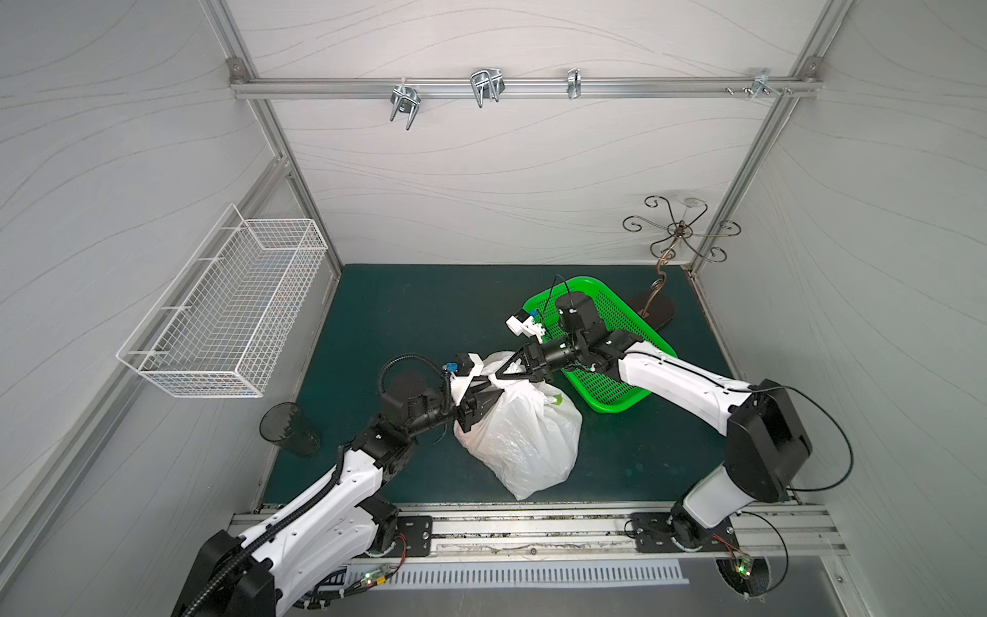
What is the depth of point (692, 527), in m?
0.654
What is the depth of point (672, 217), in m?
0.909
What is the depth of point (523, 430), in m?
0.717
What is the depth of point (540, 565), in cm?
72.1
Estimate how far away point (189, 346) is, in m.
0.636
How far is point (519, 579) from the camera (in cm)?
71.0
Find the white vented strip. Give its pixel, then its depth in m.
(677, 573), 0.715 m
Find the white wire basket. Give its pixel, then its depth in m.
(219, 328), 0.692 m
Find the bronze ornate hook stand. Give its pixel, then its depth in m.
(654, 307), 1.072 m
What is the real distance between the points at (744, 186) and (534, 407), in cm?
84.7
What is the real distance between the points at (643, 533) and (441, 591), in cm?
40.4
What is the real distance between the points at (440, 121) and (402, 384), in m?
0.636
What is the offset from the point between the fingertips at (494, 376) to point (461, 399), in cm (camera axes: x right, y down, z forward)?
-5.6, 2.8, -6.5
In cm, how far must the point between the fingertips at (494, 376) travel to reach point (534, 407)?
9.6
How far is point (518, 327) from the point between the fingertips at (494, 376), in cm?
10.7
